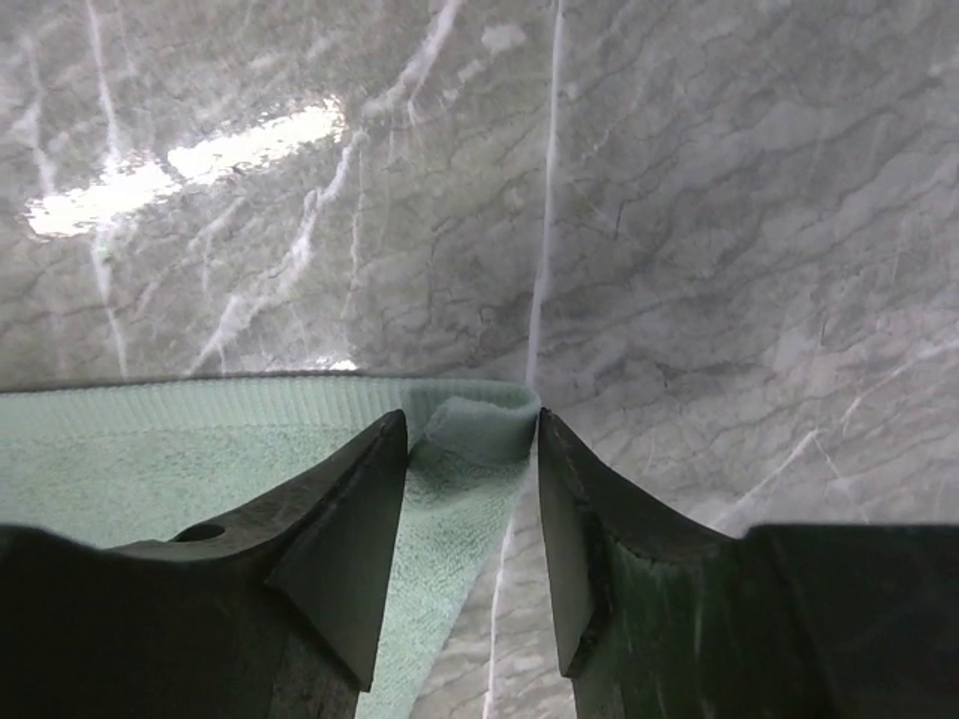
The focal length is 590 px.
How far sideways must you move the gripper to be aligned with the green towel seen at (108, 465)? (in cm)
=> It comes to 10.1 centimeters left.
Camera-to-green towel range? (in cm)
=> Looks like 16.2 centimeters.
